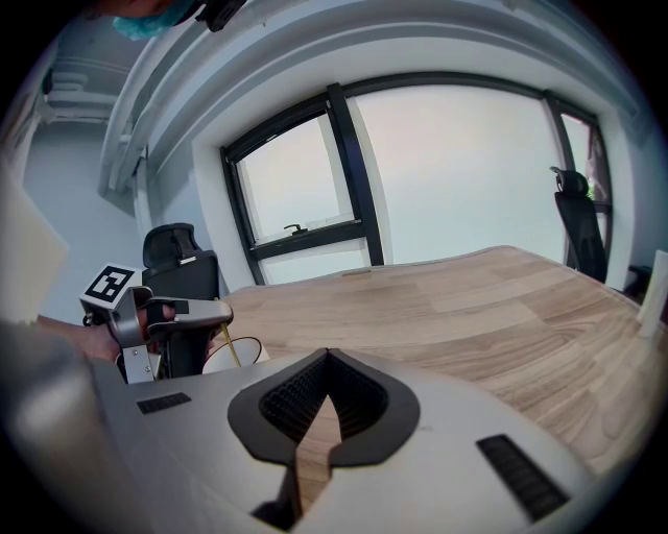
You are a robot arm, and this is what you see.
**Question:** Which is farther away in this picture, the spot at <296, 310> or the spot at <445, 366>? Reply in plain English.
**Answer:** The spot at <296, 310> is more distant.

**Question:** Which is farther away in this picture, the spot at <228, 190> or the spot at <286, 290>? Reply in plain English.
**Answer:** The spot at <228, 190> is more distant.

**Question:** Which is farther away in this picture, the spot at <368, 209> or the spot at <256, 292>? Reply in plain English.
**Answer:** The spot at <368, 209> is more distant.

**Question:** From where this photo was taken, how far away is the spot at <351, 163>? (in mm) Reply in plain English.
**Answer:** Roughly 739 millimeters from the viewpoint.

**Question:** Between the spot at <286, 290> and the spot at <351, 163>, how far is it? (in mm) Reply in plain English.
**Answer:** About 712 millimeters.

**Question:** Checking: how far is the spot at <228, 190> from the spot at <256, 292>? (in mm) Reply in plain English.
**Answer:** Roughly 845 millimeters in a straight line.

**Question:** Estimate the distance that separates the spot at <445, 366> and the spot at <296, 310>. (in mm) Reply in plain English.
**Answer:** The distance is about 367 millimeters.

